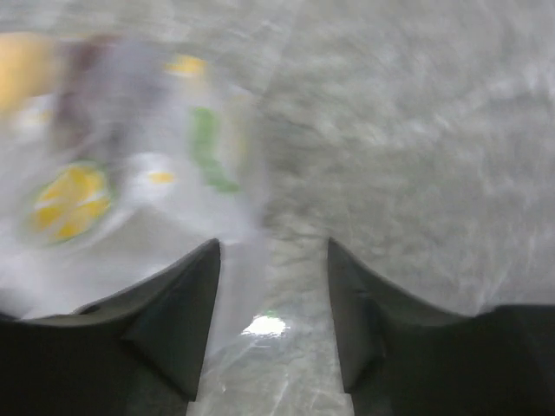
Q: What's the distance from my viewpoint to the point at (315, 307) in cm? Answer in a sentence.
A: The camera is 27.0 cm from the point at (315, 307).
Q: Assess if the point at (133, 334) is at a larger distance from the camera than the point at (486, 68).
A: nope
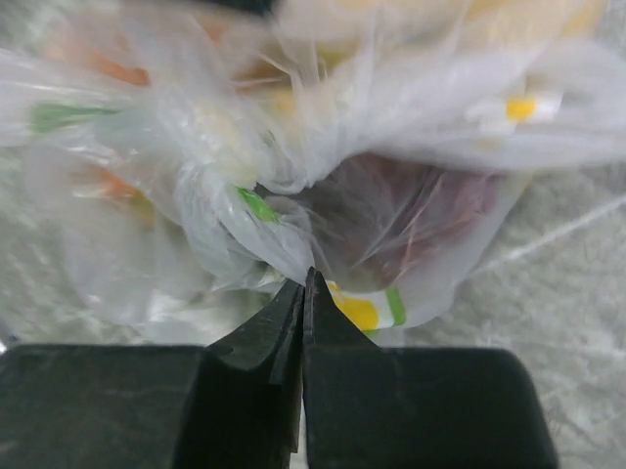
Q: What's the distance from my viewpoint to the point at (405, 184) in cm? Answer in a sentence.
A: The camera is 19.5 cm from the point at (405, 184).
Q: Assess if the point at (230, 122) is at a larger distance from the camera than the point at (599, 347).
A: nope
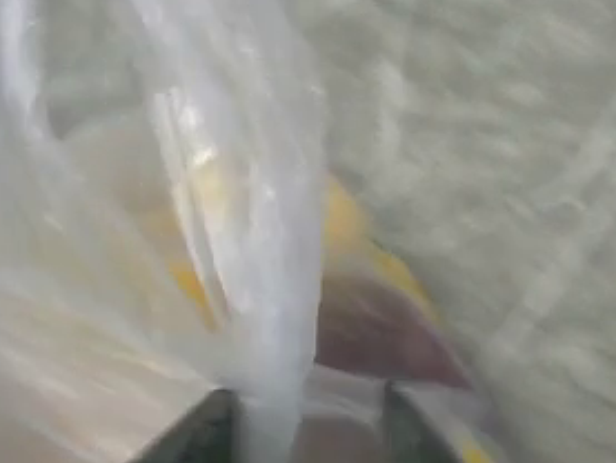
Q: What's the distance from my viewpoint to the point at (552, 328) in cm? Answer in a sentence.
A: The camera is 39.0 cm from the point at (552, 328).
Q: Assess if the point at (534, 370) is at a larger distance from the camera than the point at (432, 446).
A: yep
